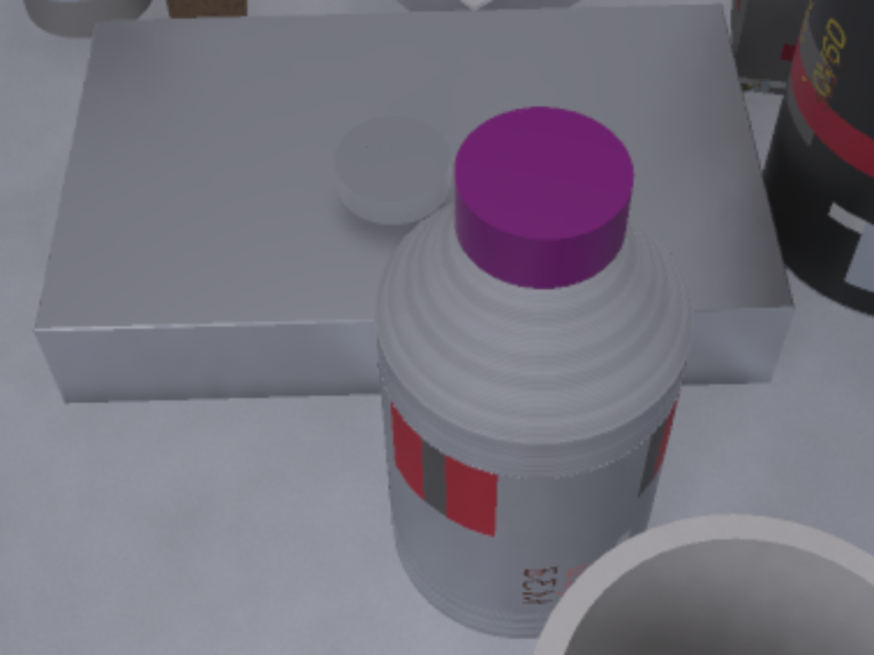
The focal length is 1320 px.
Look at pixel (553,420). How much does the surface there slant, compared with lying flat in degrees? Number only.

55

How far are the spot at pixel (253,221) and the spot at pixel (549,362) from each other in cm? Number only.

12.9

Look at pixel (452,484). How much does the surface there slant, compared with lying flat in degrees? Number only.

90

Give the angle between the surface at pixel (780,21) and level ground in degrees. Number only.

90

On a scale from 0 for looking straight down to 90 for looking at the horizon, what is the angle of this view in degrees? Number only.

36

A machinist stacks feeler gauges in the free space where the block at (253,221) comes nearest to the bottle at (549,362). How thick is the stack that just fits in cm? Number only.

0.7

